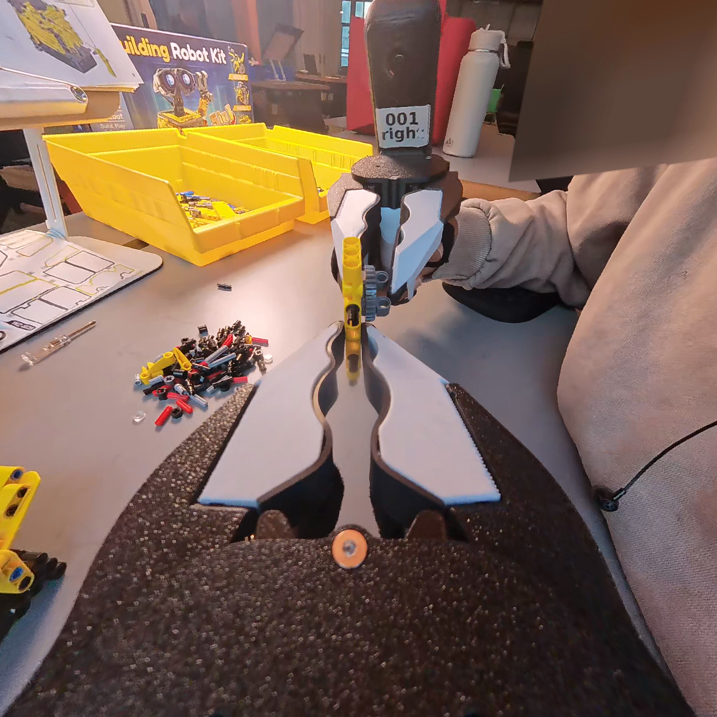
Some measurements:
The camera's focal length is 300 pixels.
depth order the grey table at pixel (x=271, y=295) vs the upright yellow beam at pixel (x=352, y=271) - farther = the grey table
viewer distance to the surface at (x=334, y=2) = 449.1 cm
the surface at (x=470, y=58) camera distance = 70.6 cm
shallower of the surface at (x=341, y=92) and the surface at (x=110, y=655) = the surface at (x=110, y=655)
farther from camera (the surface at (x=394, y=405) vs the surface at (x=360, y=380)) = the surface at (x=360, y=380)
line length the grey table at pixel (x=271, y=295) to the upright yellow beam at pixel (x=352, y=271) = 26.9 cm
